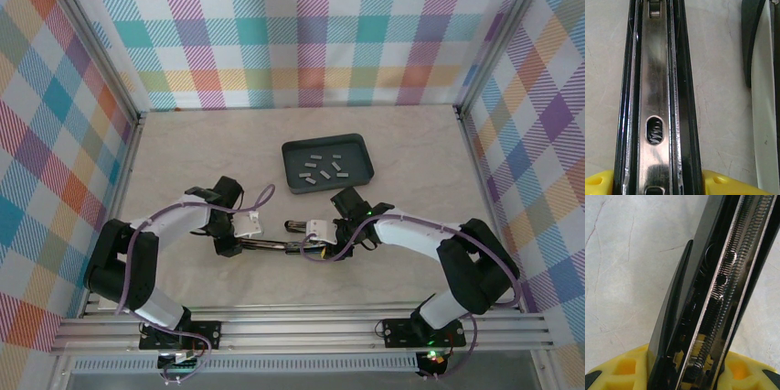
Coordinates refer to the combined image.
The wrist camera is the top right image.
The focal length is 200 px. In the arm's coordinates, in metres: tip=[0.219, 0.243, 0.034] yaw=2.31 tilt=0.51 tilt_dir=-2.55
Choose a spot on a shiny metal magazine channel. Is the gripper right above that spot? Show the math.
Shiny metal magazine channel: pixel (656, 81)
Where the gripper would land: (657, 183)
Offset right in the image ≈ -0.001 m
Offset up in the image ≈ 0.045 m
Image right, in the arm's axes = (cos(yaw), sin(yaw)) = (cos(2.31), sin(2.31)) = (-0.674, 0.739)
Image up, in the arm's axes = (-sin(yaw), cos(yaw)) = (-0.739, -0.674)
Move = offset right * image right + offset up * image up = -0.001 * (-0.674, 0.739) + 0.045 * (-0.739, -0.674) = (-0.033, -0.031) m
New position = tip + move = (0.219, 0.243) + (-0.033, -0.031) = (0.186, 0.212) m
Length of the move = sqrt((-0.033)^2 + (-0.031)^2) = 0.045 m
Lined up (within 0.02 m)? 0.045 >= 0.02, so no
